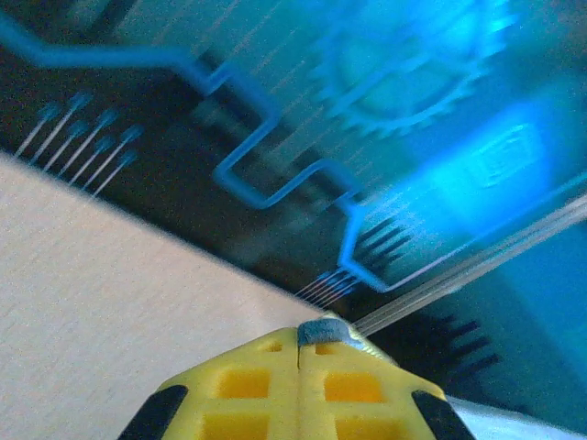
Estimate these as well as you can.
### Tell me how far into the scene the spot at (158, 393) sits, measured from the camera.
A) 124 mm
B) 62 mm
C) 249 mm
B

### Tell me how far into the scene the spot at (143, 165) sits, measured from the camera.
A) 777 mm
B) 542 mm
B

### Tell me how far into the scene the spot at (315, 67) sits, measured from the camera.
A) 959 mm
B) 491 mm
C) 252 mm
B

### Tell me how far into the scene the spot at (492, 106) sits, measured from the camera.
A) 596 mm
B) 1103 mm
A

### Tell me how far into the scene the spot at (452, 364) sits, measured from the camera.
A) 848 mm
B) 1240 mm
A

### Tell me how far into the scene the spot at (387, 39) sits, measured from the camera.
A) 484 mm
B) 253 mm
A

